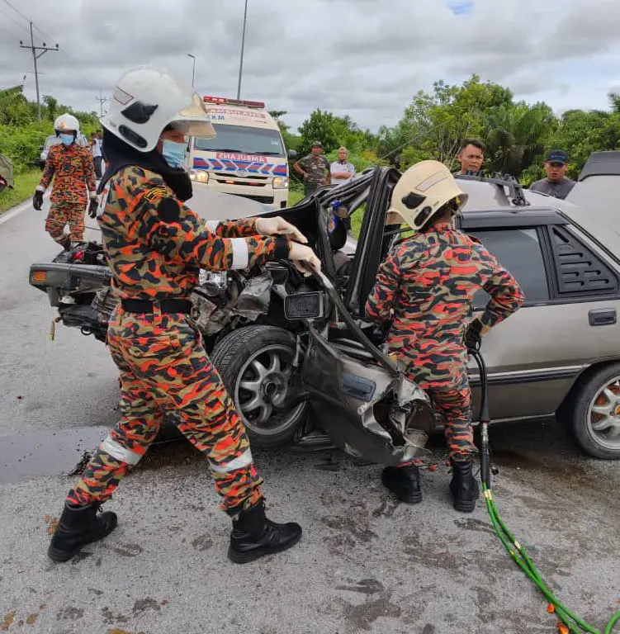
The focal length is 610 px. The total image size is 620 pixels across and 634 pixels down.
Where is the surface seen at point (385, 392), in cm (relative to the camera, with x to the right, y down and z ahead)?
(35, 36, 286)

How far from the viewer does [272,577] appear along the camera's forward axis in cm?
267

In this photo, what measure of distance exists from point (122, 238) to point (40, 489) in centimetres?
165

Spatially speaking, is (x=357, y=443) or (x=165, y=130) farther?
(x=357, y=443)

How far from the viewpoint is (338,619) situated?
243 cm

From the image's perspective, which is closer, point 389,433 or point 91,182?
point 389,433

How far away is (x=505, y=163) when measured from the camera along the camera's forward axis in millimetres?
23125

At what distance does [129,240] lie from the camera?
238 cm

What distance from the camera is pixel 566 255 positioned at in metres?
3.68

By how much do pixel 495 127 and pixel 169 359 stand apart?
2280cm

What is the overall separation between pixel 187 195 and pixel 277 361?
1.27 m

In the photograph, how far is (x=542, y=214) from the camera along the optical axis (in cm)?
370

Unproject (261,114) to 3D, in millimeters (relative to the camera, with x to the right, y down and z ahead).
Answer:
(-1087, -4523, 13516)

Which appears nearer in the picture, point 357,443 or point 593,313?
point 357,443

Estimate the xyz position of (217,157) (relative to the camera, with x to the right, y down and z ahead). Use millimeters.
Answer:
(-1845, -3188, 12086)

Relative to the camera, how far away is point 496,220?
3.62 metres

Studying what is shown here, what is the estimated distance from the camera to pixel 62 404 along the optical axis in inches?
166

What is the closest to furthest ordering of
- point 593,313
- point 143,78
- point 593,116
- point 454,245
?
1. point 143,78
2. point 454,245
3. point 593,313
4. point 593,116

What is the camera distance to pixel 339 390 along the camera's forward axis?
2.96 m

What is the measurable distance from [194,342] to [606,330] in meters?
2.48

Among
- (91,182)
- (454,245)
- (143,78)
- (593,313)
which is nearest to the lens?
(143,78)

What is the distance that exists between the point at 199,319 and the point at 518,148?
22.1m

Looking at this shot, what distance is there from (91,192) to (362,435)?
6.92 metres
